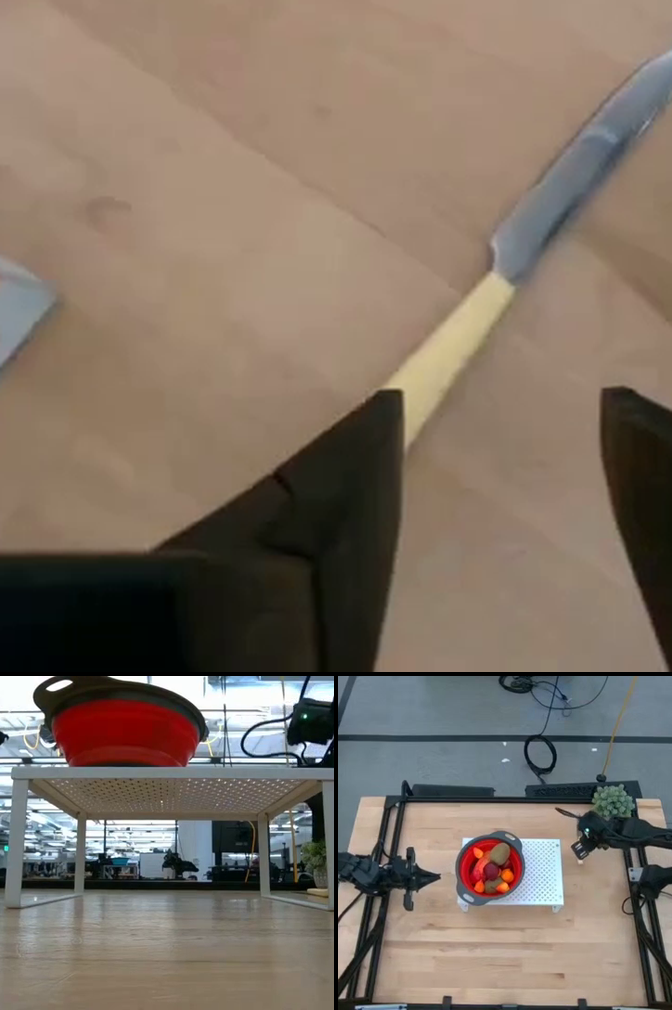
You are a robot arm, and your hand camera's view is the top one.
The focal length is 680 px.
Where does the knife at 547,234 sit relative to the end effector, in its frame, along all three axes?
Right 2.3 cm; up 0.2 cm; forward 10.5 cm
